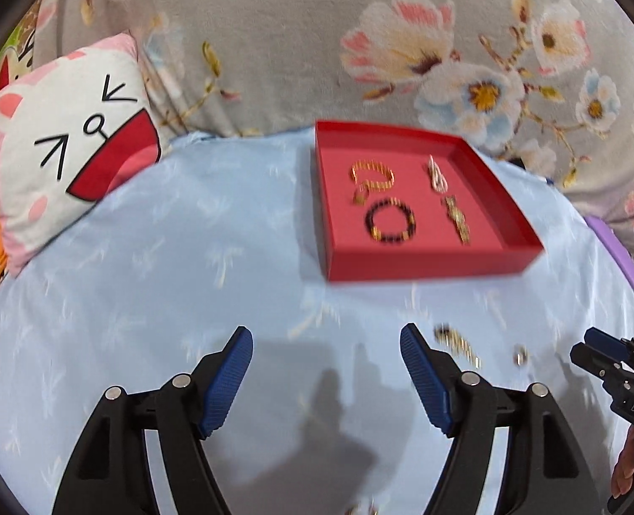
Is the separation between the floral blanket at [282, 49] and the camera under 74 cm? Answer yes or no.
yes
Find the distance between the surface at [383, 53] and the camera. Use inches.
12.0 in
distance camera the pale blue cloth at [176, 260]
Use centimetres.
22.8 cm
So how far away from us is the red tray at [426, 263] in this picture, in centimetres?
20.4 cm
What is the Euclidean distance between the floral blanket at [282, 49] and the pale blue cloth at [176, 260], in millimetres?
352 mm
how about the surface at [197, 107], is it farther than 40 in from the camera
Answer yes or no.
no
